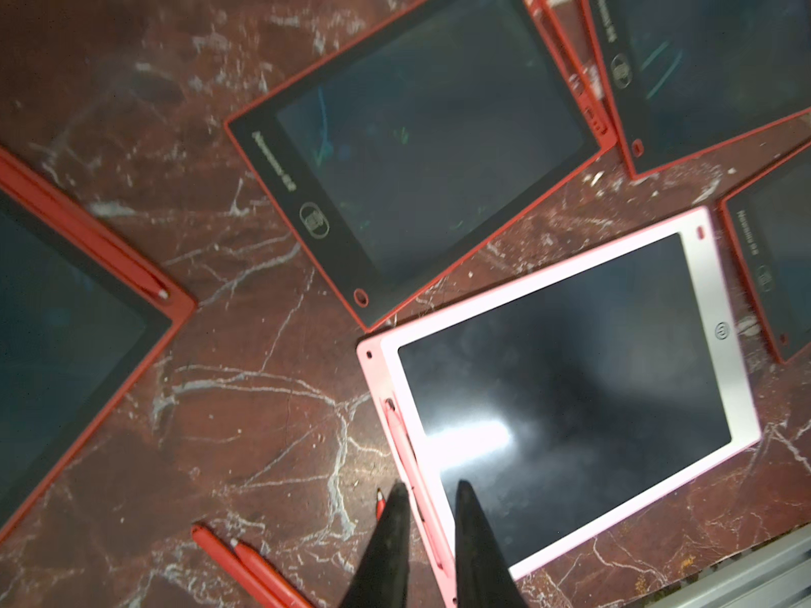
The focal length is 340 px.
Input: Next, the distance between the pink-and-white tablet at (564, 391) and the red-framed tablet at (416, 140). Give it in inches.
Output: Approx. 7.6 inches.
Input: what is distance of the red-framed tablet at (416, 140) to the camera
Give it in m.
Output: Approx. 0.220 metres.
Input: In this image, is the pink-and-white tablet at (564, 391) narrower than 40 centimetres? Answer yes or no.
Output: Yes.
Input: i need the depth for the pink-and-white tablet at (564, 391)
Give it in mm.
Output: Approx. 245 millimetres.
